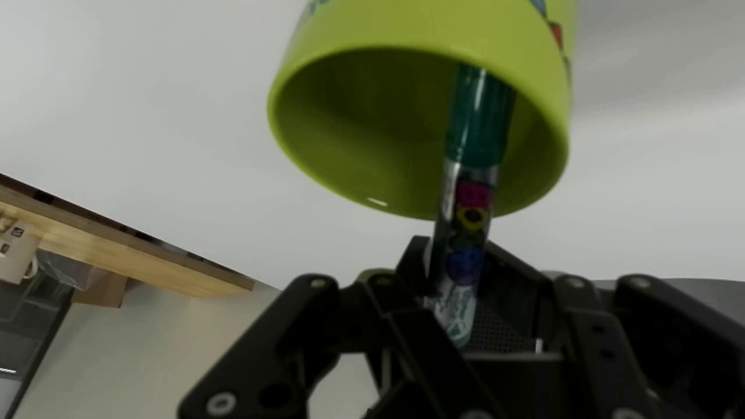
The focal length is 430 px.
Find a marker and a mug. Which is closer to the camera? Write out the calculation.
Marker: pixel (461, 245), depth: about 14.2 cm
Mug: pixel (358, 106), depth: about 16.9 cm
Compare the depths: 14.2 < 16.9
Closer: marker
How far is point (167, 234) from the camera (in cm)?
64.0
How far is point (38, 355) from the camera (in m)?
2.496
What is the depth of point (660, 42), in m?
0.186
